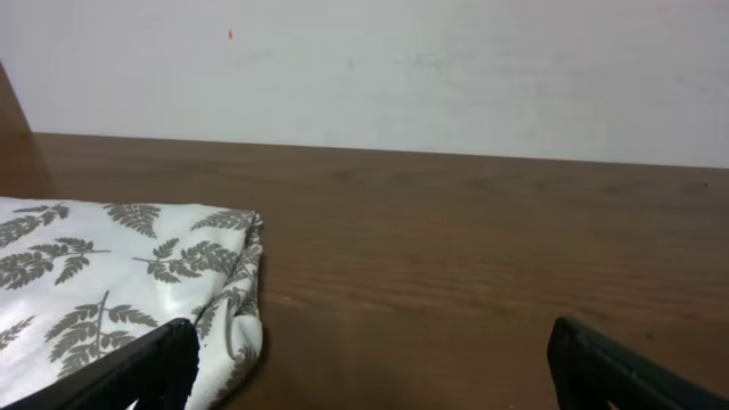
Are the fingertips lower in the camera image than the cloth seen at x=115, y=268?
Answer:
yes
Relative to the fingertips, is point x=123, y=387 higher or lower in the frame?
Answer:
lower
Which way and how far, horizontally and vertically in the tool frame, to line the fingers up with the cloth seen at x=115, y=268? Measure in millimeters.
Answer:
left by 185 mm, then down by 87 mm
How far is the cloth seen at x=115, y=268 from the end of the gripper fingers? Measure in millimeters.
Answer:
~253 mm
